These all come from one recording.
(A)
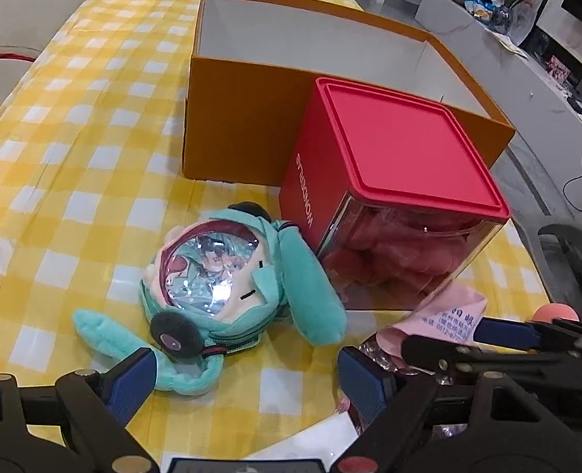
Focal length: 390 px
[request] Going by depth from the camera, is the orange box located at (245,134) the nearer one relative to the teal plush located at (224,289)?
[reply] No
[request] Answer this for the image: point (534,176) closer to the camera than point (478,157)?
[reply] No
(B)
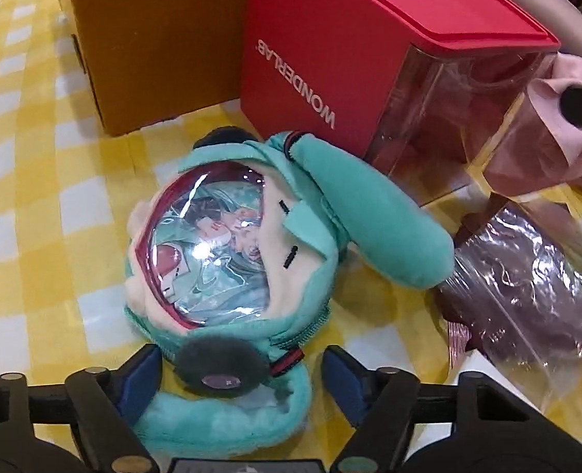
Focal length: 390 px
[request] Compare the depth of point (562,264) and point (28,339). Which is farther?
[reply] point (562,264)
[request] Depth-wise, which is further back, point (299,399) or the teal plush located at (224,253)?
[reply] teal plush located at (224,253)
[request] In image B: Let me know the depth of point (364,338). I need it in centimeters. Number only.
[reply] 17.1
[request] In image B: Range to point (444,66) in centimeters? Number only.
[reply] 11.2
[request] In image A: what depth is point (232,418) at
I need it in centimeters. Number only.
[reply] 21.1
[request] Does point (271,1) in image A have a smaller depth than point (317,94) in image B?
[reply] No
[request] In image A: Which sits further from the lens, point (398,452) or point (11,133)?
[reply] point (11,133)
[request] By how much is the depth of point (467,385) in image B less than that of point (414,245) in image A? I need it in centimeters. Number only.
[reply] 14.6
